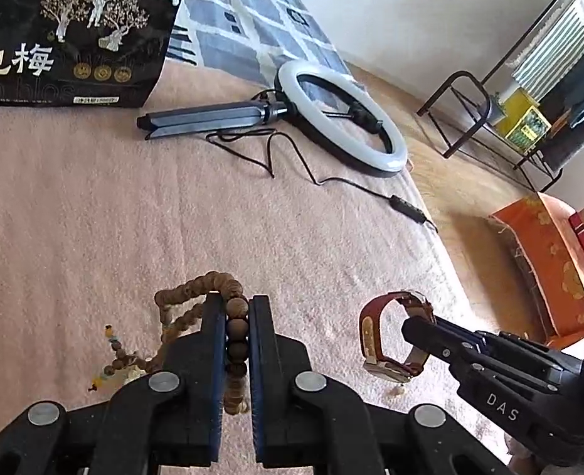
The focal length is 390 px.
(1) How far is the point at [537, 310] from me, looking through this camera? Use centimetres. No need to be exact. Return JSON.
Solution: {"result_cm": 148}
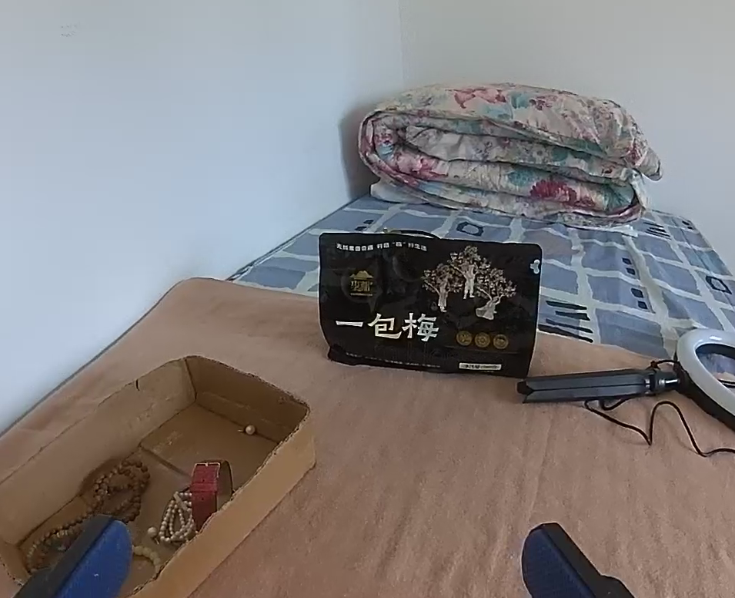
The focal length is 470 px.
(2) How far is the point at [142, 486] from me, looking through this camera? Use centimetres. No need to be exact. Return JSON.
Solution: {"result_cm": 36}
